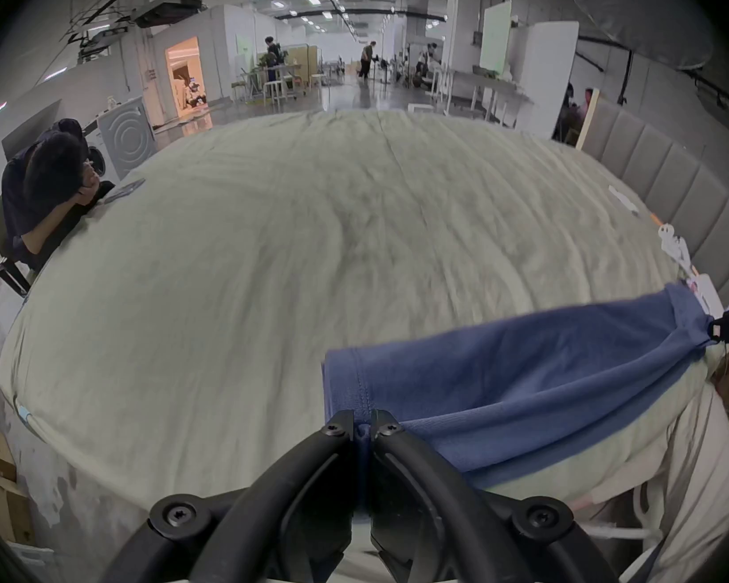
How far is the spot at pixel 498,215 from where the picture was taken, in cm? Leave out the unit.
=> 32.1
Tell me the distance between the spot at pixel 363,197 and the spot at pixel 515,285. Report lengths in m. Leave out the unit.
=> 0.220
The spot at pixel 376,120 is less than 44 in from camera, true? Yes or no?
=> Yes
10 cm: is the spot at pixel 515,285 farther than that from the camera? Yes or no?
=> Yes
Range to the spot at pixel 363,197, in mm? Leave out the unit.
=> 330
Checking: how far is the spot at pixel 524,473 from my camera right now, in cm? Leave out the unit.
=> 11.8
